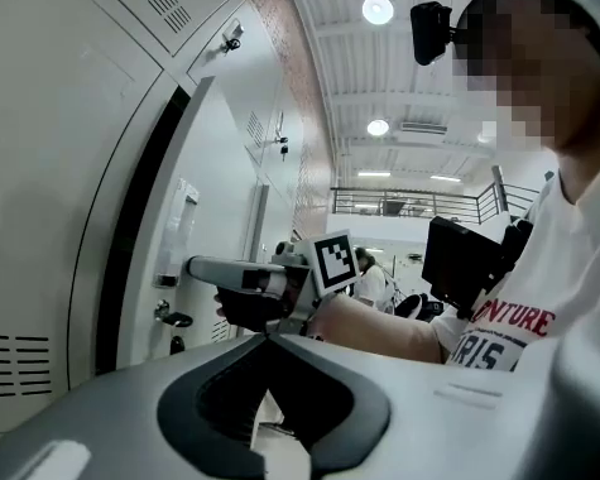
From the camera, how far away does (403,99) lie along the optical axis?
3.822m

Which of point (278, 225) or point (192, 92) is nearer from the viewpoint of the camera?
point (192, 92)

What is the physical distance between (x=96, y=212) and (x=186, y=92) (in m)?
0.207

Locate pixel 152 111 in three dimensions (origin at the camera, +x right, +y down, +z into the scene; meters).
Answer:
(-0.164, -0.155, 0.157)

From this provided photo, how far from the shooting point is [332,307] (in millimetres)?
226

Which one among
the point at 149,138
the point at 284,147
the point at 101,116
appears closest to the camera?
the point at 101,116

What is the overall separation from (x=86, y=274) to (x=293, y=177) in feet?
2.288

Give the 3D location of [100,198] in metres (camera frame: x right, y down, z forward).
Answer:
(-0.180, -0.041, 0.116)

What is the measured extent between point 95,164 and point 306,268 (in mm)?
232

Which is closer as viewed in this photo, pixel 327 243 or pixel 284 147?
pixel 327 243

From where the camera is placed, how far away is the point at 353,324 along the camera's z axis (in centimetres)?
23.5

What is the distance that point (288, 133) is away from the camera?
2.077 feet

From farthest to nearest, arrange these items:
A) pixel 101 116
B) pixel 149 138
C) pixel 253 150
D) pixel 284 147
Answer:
pixel 284 147 → pixel 253 150 → pixel 149 138 → pixel 101 116

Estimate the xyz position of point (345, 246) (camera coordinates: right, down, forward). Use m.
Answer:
(0.053, 0.008, 0.223)

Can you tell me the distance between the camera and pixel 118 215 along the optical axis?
0.135 metres

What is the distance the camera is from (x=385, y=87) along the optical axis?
370.0cm

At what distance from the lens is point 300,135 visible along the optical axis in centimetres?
77.1

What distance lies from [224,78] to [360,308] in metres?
0.444

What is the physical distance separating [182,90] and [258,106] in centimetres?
25.5

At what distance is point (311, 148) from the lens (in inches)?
117.50

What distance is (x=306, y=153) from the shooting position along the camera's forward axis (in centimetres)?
269.8

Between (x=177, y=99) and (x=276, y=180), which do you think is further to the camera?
(x=276, y=180)

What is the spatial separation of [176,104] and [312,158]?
3174 mm
